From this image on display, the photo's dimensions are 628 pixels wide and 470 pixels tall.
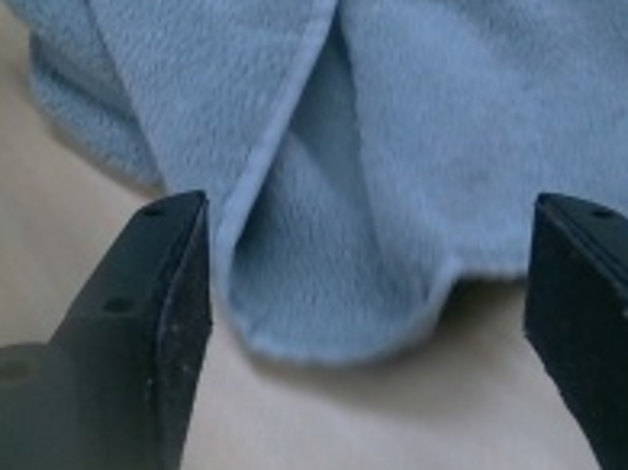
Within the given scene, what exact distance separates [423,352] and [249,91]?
0.086 m

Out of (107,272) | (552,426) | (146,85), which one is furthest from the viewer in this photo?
(146,85)

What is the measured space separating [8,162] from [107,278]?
21.8 cm

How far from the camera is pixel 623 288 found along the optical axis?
0.078 metres

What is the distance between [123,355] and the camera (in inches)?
2.81

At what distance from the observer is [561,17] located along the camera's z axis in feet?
0.713

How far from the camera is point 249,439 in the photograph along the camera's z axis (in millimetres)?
177

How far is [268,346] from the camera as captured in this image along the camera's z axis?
0.182 meters

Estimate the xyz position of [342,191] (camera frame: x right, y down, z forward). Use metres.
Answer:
(0.008, -0.012, 0.197)

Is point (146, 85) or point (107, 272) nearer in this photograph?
point (107, 272)

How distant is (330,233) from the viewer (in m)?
0.193

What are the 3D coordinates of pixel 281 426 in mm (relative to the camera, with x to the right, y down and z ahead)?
(-8, 48, 177)

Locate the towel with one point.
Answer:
[336,300]

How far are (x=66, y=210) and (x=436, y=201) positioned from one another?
138mm

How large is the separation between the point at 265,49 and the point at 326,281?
0.072m

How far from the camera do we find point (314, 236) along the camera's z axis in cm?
19.4

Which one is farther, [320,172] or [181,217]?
[320,172]

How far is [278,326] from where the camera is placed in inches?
7.33
